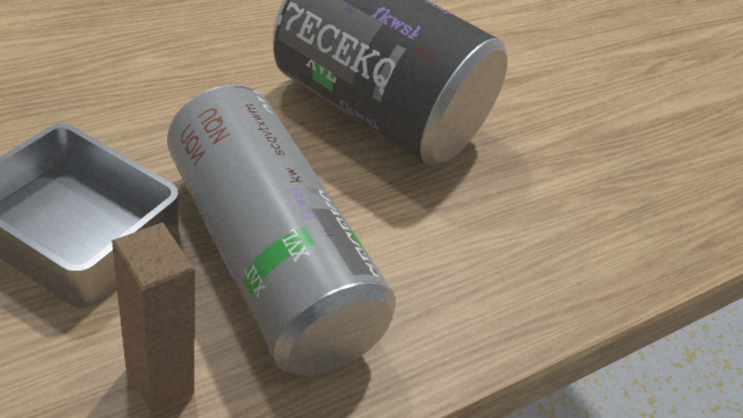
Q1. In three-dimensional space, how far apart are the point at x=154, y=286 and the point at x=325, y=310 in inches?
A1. about 2.6 in

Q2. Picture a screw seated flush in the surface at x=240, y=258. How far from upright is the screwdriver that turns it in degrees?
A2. about 69 deg

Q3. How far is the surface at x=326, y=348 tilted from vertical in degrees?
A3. about 0 deg

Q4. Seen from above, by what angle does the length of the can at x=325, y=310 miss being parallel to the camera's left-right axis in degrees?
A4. about 62 deg

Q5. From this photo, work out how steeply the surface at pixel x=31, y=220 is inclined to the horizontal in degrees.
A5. about 0 deg

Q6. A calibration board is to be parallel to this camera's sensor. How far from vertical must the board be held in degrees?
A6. about 44 deg

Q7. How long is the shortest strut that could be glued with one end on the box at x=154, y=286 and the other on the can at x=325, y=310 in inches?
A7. about 1.1 in

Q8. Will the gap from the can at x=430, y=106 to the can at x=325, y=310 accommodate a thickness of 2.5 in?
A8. no

